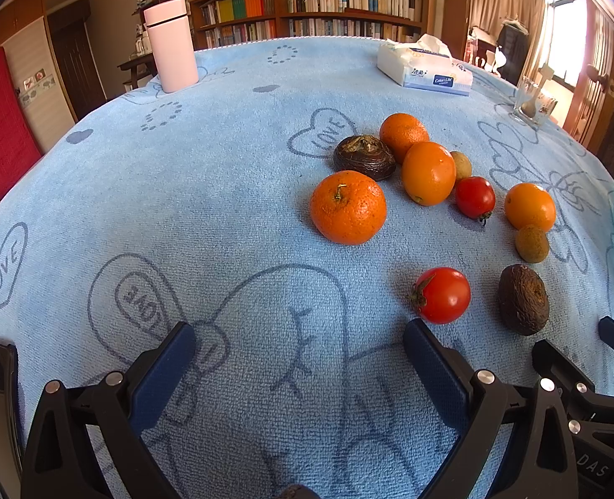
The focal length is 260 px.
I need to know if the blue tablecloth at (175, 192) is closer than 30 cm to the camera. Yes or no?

Yes.

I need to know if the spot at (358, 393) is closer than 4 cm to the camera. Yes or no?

No.

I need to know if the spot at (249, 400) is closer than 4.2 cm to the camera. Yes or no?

No.

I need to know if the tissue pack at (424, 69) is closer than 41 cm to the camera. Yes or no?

Yes.

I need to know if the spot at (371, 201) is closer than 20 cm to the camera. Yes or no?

Yes.

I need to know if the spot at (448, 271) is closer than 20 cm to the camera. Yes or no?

Yes.

